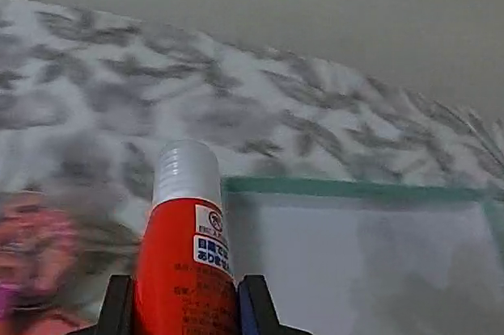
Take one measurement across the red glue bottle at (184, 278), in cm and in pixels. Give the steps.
Real size ≈ 2.2 cm
Endpoints: (135, 280), (231, 278)
Size in pixels = √((231 - 135)² + (280 - 278)²) = 96 px
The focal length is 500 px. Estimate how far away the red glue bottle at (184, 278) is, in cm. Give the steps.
Distance = focal length · real size / size in pixels = 500 · 2.2 / 96 = 11.5 cm
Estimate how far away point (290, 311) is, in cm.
29.5
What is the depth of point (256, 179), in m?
0.32
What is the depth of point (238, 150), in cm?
37.3
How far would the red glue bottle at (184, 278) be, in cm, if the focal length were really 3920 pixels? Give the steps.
Distance = focal length · real size / size in pixels = 3920 · 2.2 / 96 = 89.8 cm
